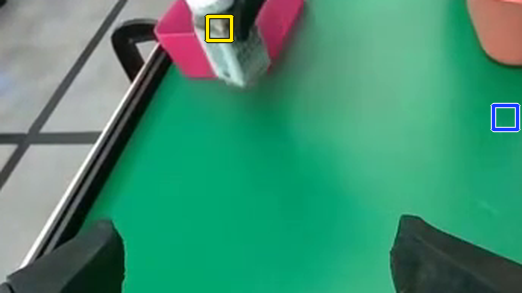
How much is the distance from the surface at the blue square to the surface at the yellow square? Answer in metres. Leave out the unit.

0.251

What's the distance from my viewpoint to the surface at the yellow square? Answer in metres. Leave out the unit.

0.421

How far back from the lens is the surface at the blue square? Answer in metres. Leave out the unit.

0.430

